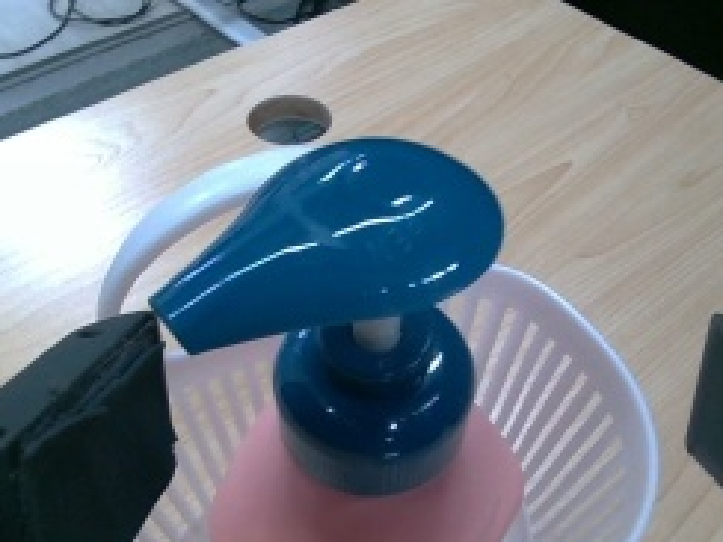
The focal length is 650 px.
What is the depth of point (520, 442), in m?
0.206
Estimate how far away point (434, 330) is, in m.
0.113
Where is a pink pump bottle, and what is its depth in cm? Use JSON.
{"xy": [365, 504], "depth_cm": 12.3}
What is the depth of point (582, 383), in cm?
17.9
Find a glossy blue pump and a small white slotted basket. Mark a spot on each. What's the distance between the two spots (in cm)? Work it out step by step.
Glossy blue pump: pixel (362, 235), depth ≈ 7.7 cm
Small white slotted basket: pixel (558, 395), depth ≈ 18.8 cm
Gap across the image ≈ 5.8 cm
Depth gap = 18.8 − 7.7 = 11.1 cm
Straight-line distance = √(gap across the image² + depth gap²) = √(5.8² + 11.1²) = 12.5 cm
